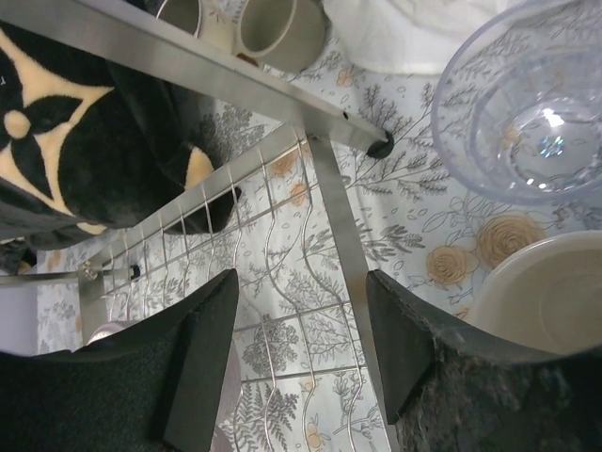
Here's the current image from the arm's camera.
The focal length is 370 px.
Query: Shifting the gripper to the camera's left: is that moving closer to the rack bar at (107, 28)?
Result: Yes.
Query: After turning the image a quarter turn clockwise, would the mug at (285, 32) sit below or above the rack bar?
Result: Below.
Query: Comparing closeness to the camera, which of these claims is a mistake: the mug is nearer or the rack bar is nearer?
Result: The mug is nearer.
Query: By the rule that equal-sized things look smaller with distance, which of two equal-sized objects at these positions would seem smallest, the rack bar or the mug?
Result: The mug.
